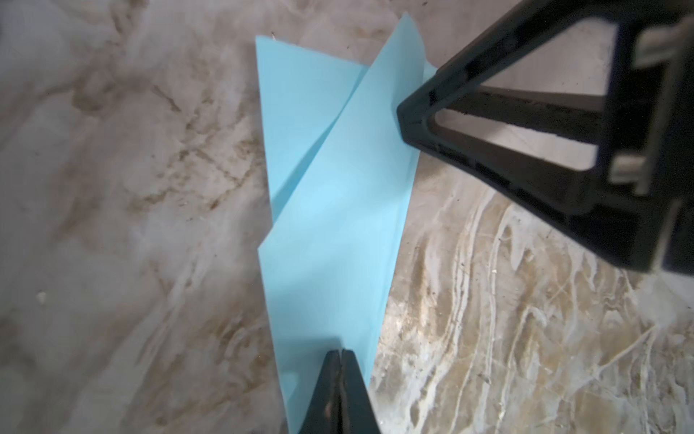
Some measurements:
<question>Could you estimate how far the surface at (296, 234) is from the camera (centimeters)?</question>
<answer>approximately 9.5 cm</answer>
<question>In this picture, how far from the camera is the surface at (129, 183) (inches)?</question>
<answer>approximately 3.2 in</answer>
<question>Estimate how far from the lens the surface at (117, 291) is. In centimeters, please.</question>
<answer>approximately 8.0 cm</answer>
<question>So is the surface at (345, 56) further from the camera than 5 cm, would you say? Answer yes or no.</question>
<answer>yes</answer>
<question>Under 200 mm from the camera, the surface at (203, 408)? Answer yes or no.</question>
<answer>yes</answer>
